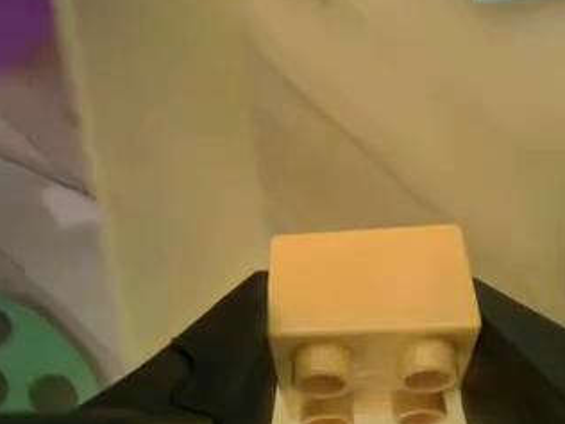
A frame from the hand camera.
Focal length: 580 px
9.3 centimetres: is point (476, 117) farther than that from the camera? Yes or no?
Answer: Yes
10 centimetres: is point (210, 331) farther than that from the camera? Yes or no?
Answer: No
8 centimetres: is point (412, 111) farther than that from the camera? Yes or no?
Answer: Yes
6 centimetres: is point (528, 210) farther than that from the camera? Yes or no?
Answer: Yes
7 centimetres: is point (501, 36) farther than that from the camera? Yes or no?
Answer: Yes
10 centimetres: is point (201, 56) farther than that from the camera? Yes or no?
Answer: Yes
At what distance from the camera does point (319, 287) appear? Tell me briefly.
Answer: Maybe 8.7 centimetres.
